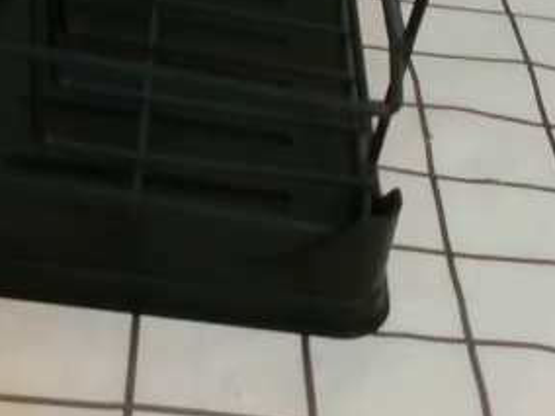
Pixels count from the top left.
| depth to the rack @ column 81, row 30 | 43.3 cm |
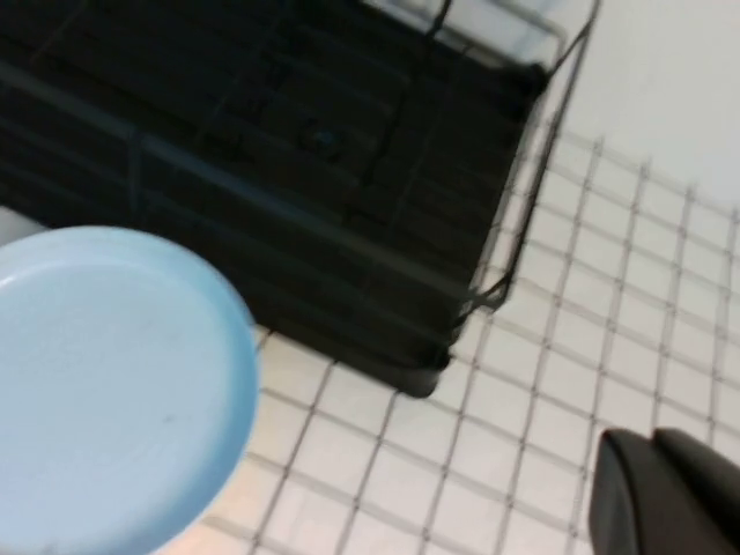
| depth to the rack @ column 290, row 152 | 53.6 cm |
